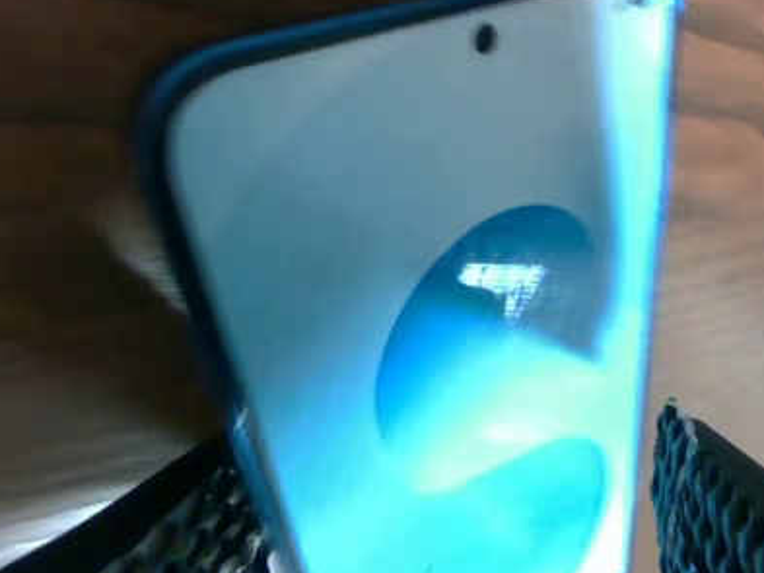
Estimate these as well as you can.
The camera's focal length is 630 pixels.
In the wrist camera image, does the gripper need to move up or down to point straight at the phone? Answer: up
From the jaws, how far left or right is the phone, in m? Number only. Use signs: + is right. Answer: -0.007
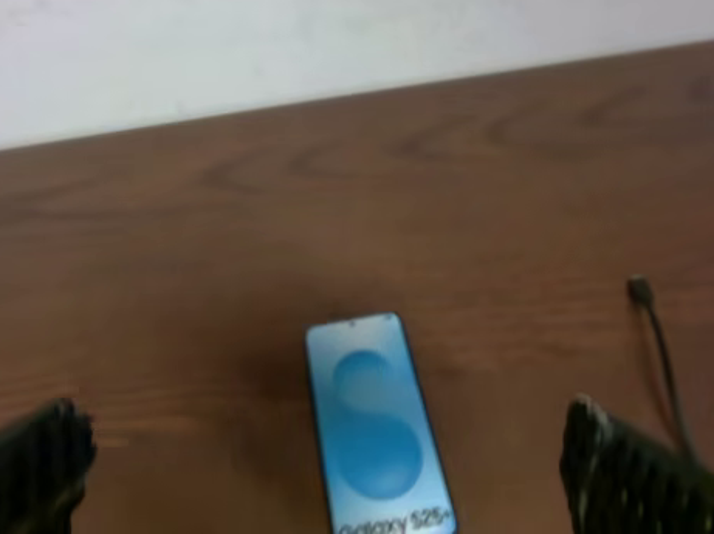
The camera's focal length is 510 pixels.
In the wrist camera image, does the gripper need to move up or down to point straight at the phone? Answer: down
From the jaws, how far left or right is the phone, in m? Number only. Positive means right. Answer: 0.032
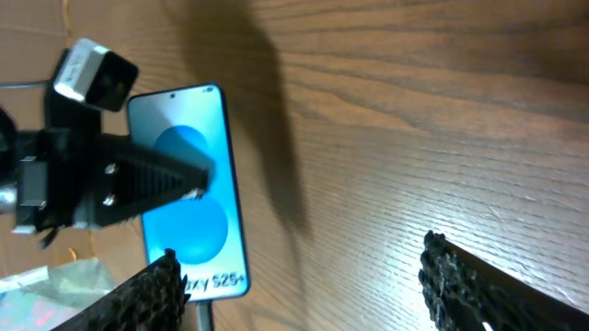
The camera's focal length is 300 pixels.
In the wrist camera image, does the gripper need to move up or down to point straight at the phone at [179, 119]? Answer: up
From the jaws, how far left or right is the phone, in m? Number only. Use signs: + is right. Answer: -0.083
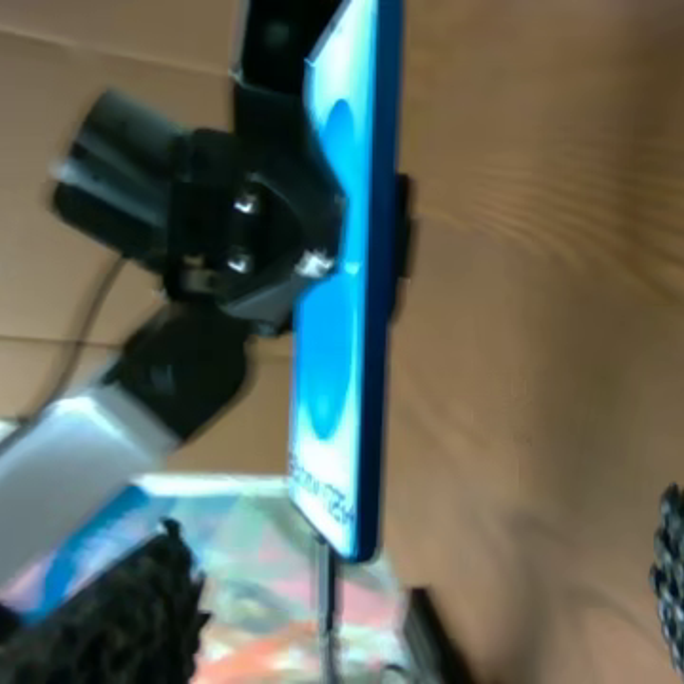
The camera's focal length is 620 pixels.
In the wrist camera image, does the gripper need to move up or down to point straight at the phone? Answer: up
From the jaws, how far left or right is the phone, in m? Number only. Positive means right. Answer: -0.014
